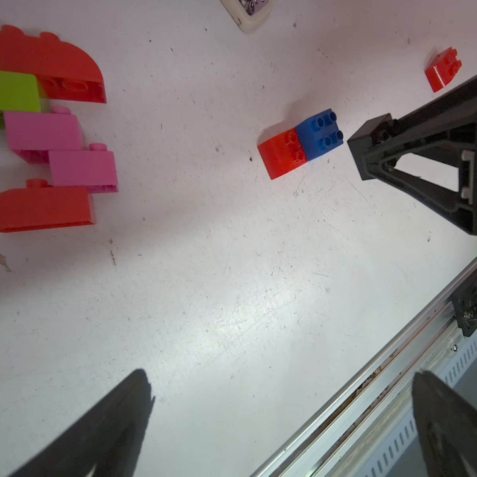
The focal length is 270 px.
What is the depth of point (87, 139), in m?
0.181
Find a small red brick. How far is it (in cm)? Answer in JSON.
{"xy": [442, 68], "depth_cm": 36.8}
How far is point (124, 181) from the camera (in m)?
0.191
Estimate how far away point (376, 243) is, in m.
0.320
